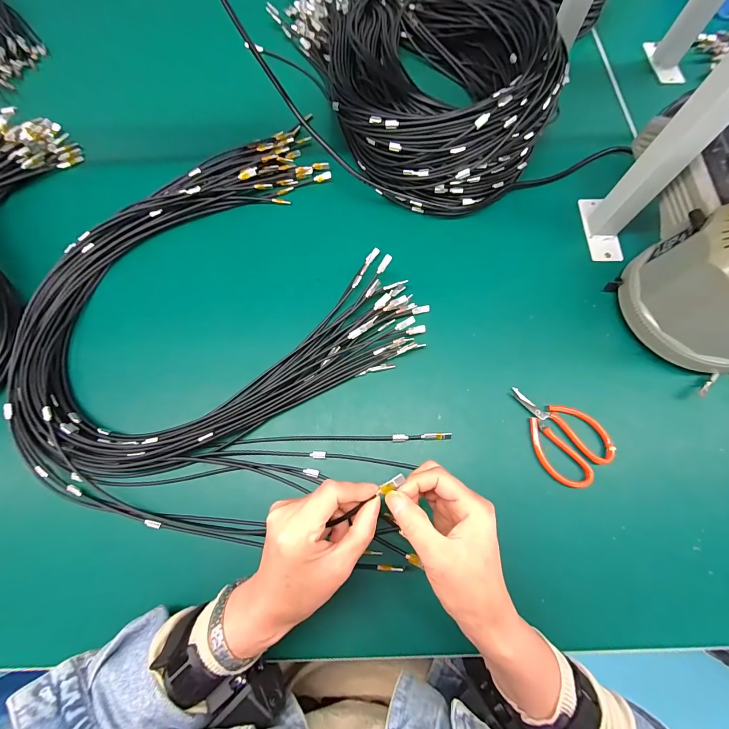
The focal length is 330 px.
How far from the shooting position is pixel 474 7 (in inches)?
19.52

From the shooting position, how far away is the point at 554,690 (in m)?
0.233

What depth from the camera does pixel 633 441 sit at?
36.2 centimetres

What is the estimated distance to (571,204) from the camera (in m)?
0.454

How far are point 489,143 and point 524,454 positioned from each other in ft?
1.176

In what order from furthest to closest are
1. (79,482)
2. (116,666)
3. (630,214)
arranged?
(630,214), (79,482), (116,666)

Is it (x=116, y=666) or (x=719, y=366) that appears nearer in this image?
(x=116, y=666)

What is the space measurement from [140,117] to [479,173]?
593 mm

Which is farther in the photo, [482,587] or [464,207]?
[464,207]

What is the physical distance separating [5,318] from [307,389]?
38.1cm

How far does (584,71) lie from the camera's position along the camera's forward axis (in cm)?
56.7

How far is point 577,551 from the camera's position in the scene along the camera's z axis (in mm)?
331

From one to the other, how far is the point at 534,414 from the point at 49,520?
723mm

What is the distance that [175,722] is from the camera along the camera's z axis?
239 mm

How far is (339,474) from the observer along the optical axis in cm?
36.3

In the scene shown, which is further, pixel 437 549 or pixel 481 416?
pixel 481 416

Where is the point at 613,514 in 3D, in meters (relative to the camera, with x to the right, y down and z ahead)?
(0.253, 0.153, 0.340)

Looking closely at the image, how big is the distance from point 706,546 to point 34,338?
2.523ft

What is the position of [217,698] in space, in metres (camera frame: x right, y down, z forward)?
(-0.114, 0.259, 0.260)

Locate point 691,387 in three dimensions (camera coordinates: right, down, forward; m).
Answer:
(0.375, 0.027, 0.383)

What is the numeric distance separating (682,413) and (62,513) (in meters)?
0.873

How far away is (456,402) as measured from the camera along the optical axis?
0.381 meters

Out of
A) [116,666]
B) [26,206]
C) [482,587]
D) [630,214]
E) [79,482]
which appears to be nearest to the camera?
[482,587]
